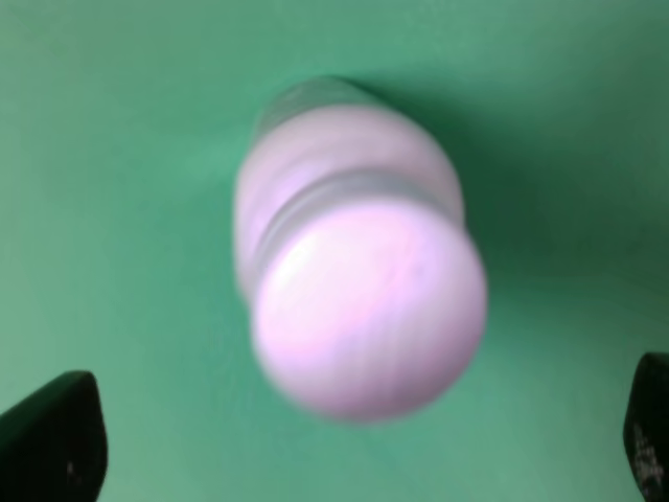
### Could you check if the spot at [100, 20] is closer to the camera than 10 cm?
no

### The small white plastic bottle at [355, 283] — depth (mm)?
about 115 mm

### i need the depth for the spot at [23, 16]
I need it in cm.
about 23.5 cm

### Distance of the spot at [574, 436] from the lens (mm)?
about 308 mm

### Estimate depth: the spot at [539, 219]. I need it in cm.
about 27.6 cm

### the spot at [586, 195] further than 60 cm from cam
no

